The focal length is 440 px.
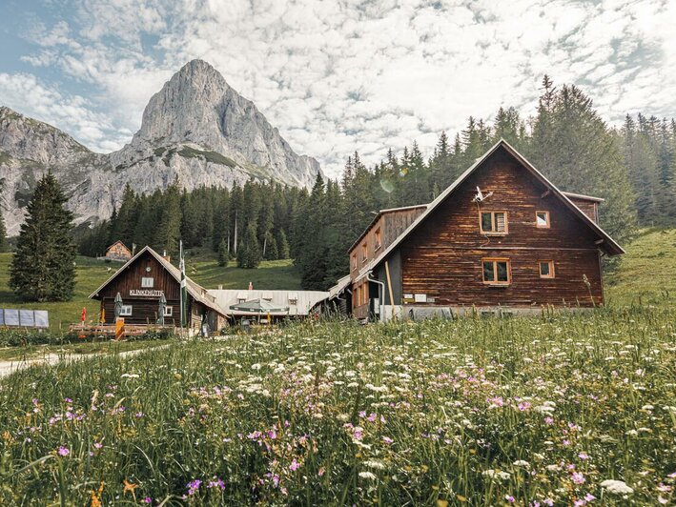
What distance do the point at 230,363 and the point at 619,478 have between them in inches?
196

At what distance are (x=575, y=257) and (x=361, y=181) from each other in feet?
160

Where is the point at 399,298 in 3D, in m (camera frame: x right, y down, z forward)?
(3.48, 2.57, 25.48)

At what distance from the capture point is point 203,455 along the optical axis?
354cm

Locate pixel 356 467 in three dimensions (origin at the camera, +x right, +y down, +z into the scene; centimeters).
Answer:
(11, 136, 283)

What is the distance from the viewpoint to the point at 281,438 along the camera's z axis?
11.0 ft

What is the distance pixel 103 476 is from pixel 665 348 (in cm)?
678

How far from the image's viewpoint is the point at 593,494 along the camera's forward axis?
294cm

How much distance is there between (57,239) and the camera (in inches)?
2203

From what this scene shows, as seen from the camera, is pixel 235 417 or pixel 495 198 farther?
pixel 495 198

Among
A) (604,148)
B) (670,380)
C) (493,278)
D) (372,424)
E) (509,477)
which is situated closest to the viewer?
(509,477)

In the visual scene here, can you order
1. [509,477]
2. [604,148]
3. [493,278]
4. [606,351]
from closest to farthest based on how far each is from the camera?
[509,477], [606,351], [493,278], [604,148]

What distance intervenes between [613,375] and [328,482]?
4.26 meters

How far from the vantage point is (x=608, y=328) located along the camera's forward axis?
10.1m

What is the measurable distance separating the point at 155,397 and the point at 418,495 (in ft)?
10.7

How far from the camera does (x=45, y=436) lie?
12.8 feet

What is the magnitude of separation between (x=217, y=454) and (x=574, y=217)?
27.4 meters

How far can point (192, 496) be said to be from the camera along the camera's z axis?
2780mm

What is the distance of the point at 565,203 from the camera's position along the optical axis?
25884 mm

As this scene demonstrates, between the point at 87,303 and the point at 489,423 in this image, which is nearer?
the point at 489,423

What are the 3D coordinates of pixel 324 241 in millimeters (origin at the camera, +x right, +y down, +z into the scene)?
(-2213, -1888, 70491)

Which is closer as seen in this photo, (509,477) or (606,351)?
(509,477)

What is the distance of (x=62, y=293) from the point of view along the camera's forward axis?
53888 mm
